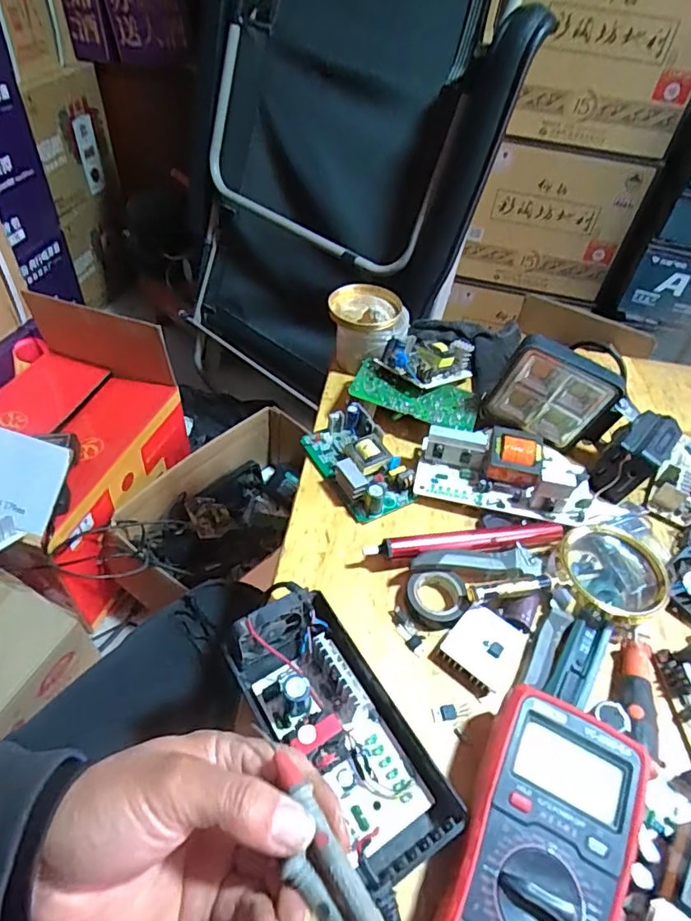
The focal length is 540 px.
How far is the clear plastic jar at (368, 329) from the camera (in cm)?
64.8
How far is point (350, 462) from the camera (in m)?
0.522
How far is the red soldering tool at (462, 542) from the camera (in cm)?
48.1
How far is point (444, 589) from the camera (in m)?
0.438
